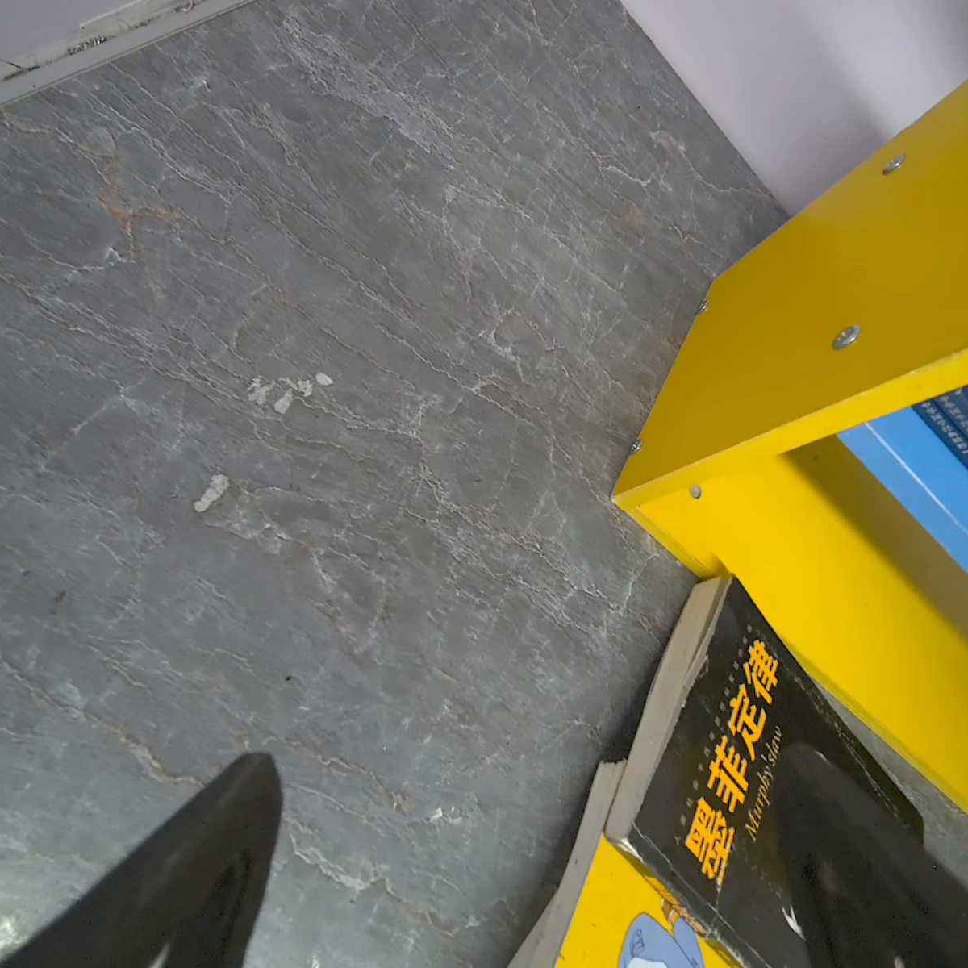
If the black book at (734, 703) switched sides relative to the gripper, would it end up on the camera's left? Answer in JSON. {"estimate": "yes"}
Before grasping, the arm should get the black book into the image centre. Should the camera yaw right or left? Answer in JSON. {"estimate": "right"}
